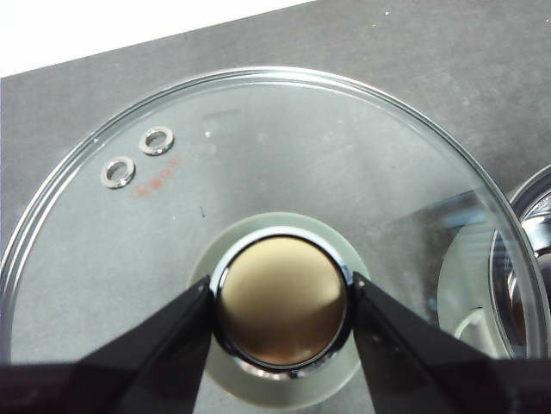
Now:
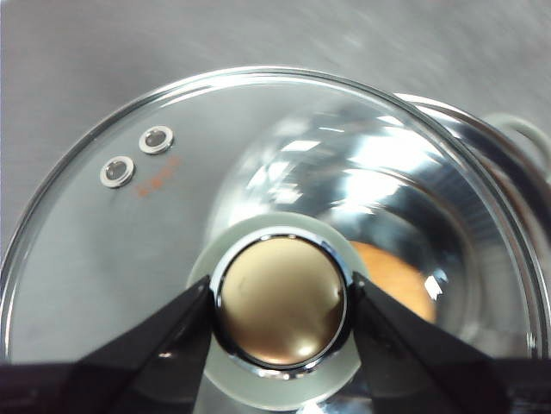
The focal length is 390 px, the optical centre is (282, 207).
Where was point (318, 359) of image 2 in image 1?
moved
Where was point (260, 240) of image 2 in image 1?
moved
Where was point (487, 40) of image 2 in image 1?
out of view
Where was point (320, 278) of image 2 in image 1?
moved
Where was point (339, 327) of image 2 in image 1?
moved
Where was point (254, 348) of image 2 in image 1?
moved
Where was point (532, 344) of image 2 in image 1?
out of view
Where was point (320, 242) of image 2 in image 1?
moved
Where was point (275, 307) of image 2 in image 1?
moved
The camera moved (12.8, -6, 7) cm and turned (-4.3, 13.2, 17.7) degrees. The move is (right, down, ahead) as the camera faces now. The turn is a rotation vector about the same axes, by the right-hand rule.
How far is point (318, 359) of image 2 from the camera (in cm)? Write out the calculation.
Same point in image 1: it moved, so can't triangulate
Depth by eye ≈ 10.8 cm
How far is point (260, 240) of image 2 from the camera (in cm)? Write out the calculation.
Same point in image 1: it moved, so can't triangulate
Depth by eye ≈ 11.6 cm
